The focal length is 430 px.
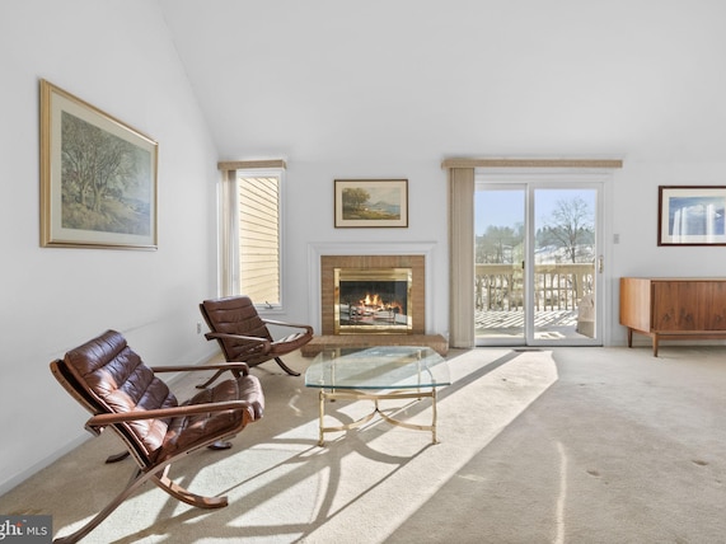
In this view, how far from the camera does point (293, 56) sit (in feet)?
13.5

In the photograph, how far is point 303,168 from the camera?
508 cm

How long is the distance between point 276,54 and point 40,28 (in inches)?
82.5

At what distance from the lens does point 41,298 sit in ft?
7.84

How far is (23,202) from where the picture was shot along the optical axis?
7.47ft

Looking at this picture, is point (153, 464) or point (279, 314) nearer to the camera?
point (153, 464)

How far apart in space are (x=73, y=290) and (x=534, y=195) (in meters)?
4.62

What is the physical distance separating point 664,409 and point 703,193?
11.0 ft

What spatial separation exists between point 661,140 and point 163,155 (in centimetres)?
527

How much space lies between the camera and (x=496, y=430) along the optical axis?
271cm

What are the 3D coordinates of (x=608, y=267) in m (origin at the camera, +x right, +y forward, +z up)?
(2.92, 5.07, 0.05)

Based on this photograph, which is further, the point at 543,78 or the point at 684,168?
the point at 684,168

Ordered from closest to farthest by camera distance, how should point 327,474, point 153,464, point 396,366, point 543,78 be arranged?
point 153,464
point 327,474
point 396,366
point 543,78

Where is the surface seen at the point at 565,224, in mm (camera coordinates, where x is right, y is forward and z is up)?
(2410, 5086, 568)

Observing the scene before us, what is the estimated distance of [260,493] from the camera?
6.68ft

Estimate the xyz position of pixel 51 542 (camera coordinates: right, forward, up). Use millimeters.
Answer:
(-1212, 1704, -1053)

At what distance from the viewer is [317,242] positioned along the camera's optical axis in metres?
5.09

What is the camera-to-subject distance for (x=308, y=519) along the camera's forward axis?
72.3 inches

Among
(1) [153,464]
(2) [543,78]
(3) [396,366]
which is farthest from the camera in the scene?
(2) [543,78]

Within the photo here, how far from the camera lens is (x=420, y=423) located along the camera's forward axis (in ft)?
9.24

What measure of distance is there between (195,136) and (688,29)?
4.81m

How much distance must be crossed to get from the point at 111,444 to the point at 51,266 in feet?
3.69

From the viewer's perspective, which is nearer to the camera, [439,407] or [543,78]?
[439,407]
